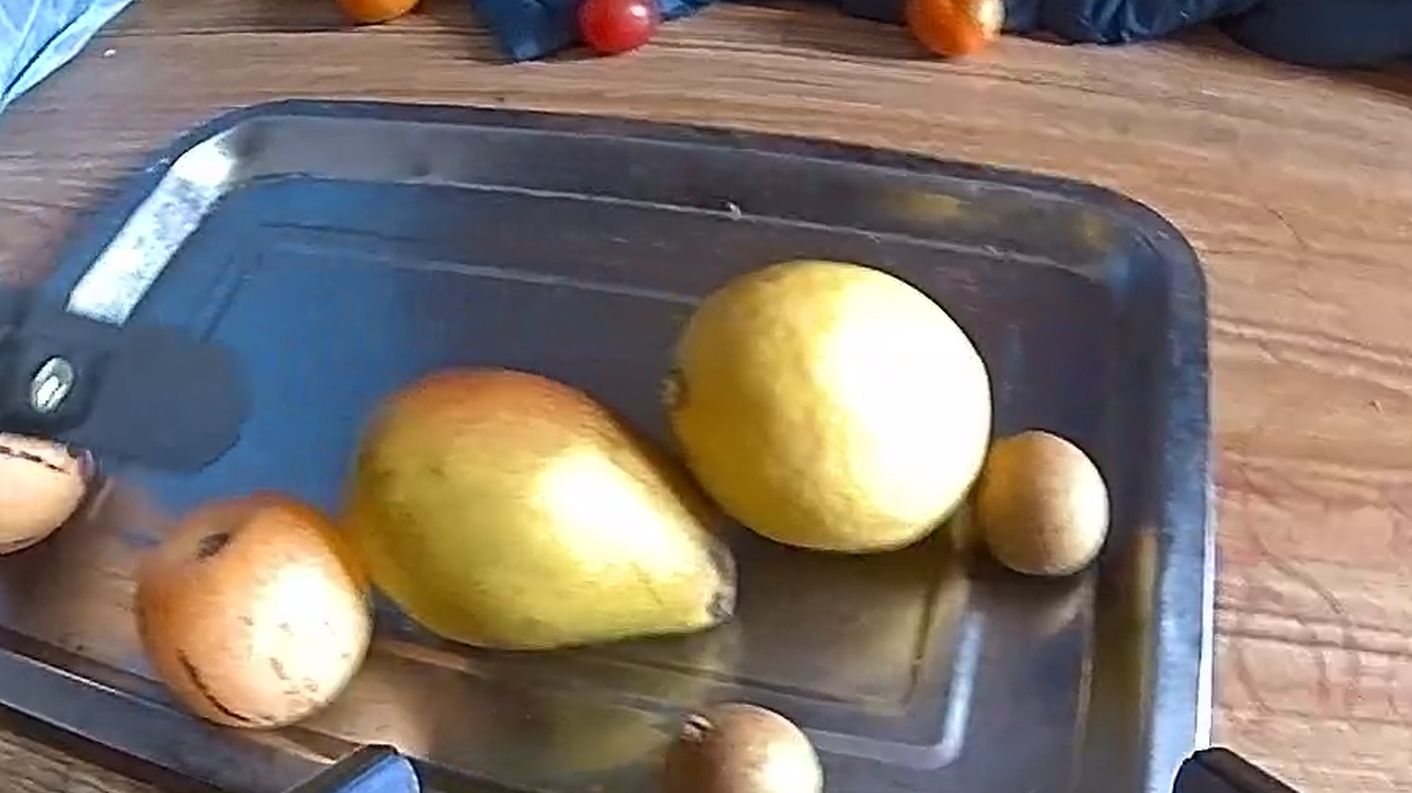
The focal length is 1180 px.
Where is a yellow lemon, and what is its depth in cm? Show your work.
Location: (830, 402)
Edge pixels: (671, 374), (989, 440)
Apparent size = sqrt((989 - 671)^2 + (440 - 374)^2) = 325 px
True size: about 6.0 cm
Depth = focal length * true size / apparent size = 1180 * 6.0 / 325 = 21.8 cm
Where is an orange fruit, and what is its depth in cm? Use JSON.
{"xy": [252, 610], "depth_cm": 19.0}
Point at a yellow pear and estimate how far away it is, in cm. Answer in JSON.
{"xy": [523, 512], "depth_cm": 19.5}
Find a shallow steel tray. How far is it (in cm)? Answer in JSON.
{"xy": [1175, 402], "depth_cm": 25.1}
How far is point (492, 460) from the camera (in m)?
0.195
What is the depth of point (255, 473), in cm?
25.9
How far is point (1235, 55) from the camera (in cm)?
36.5
